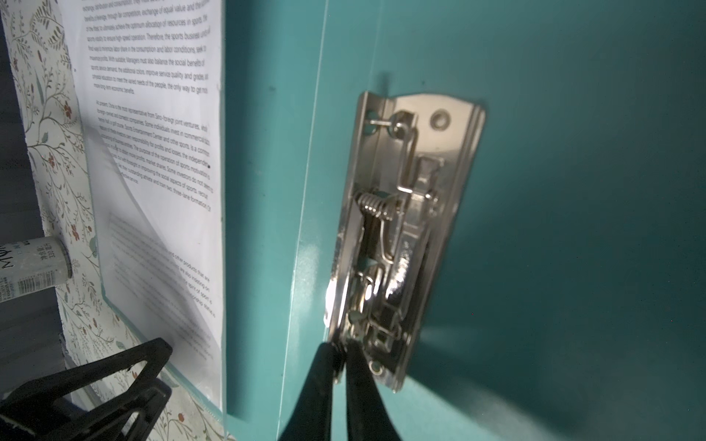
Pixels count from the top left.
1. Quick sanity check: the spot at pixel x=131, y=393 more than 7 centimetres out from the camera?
yes
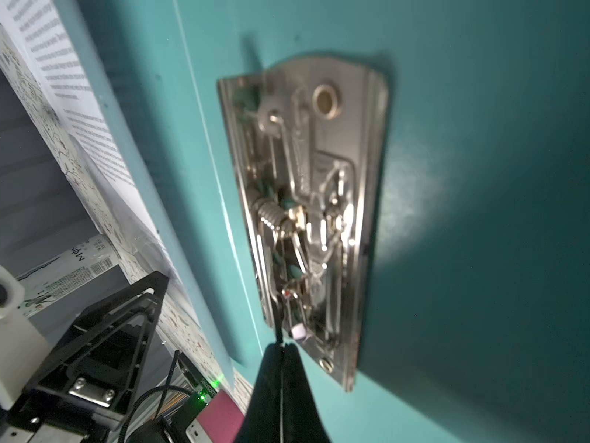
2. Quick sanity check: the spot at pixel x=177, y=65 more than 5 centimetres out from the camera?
yes
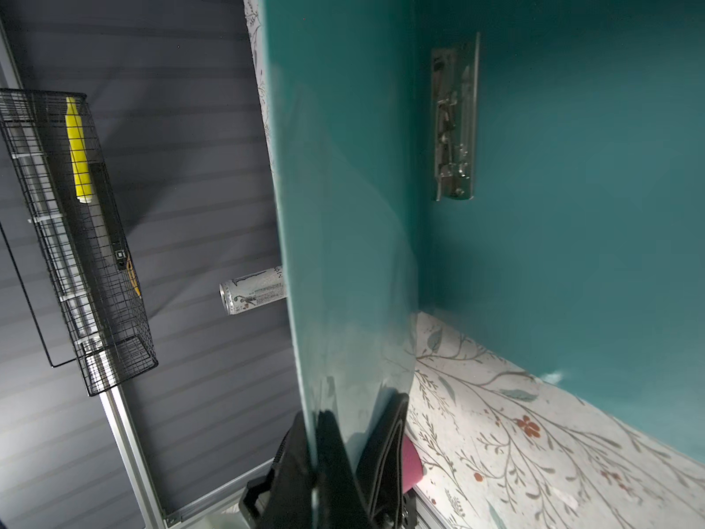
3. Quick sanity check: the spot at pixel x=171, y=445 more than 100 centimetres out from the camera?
no
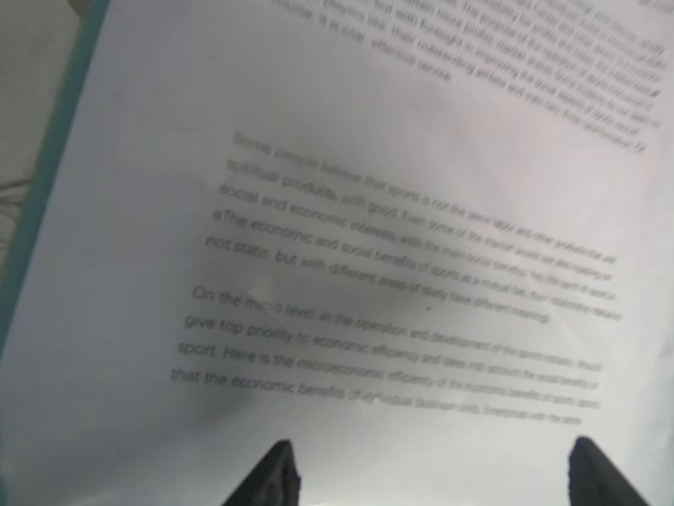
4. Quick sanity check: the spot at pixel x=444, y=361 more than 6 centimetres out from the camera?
yes
